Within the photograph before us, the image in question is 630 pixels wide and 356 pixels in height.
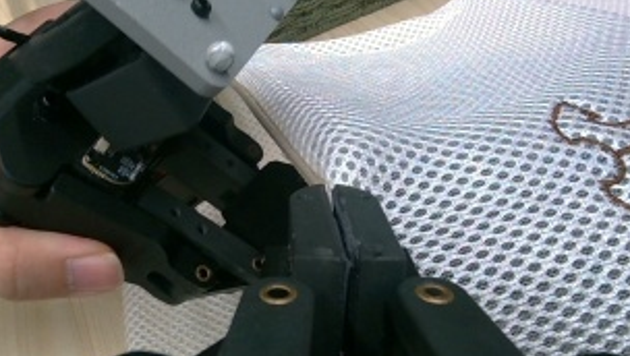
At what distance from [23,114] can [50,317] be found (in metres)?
0.163

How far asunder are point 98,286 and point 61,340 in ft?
0.427

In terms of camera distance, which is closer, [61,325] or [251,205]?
[251,205]

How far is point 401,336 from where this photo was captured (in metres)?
0.071

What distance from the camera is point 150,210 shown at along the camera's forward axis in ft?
0.419

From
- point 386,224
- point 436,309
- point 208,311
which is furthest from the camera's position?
point 208,311

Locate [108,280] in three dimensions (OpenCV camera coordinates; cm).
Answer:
(-5.9, 2.9, 12.4)

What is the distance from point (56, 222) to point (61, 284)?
0.018 m

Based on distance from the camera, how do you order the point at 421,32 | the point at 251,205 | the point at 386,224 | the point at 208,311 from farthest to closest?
1. the point at 421,32
2. the point at 208,311
3. the point at 251,205
4. the point at 386,224

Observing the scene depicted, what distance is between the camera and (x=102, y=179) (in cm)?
12.0

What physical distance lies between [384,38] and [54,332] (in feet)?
0.834

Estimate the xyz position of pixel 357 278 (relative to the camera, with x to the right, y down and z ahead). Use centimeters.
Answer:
(0.7, 1.7, 7.8)

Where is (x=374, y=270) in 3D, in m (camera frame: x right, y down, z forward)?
(0.010, 0.016, 0.078)

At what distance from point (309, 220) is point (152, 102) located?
0.153 ft

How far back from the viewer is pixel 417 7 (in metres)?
0.354

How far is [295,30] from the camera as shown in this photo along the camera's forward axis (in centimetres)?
32.5

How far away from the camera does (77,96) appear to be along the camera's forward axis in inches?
4.13

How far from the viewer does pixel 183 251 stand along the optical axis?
133mm

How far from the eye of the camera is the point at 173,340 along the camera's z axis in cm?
20.7

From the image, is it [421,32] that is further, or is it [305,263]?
[421,32]

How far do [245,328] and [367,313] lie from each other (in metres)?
0.025

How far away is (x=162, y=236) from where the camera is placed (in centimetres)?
12.6

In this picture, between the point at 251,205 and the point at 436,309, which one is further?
the point at 251,205
